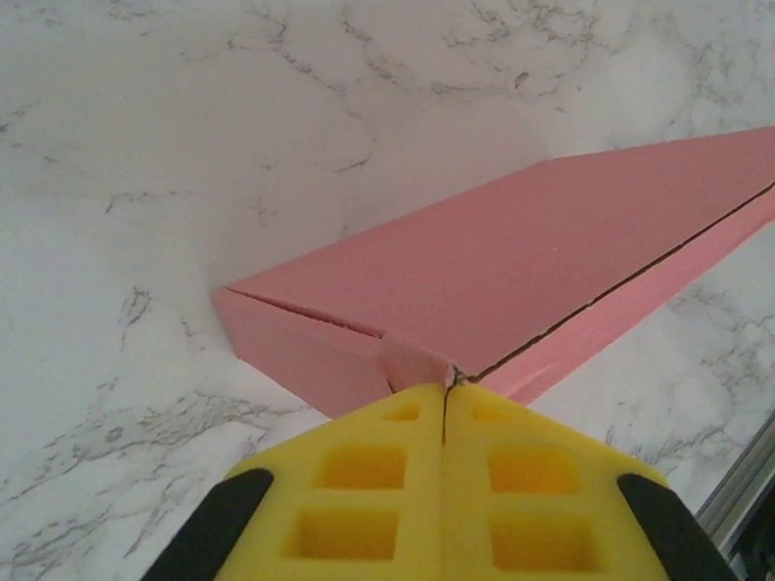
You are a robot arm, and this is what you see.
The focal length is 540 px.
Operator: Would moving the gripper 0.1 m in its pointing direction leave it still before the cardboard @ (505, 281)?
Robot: No
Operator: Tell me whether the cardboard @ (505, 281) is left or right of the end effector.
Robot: Right
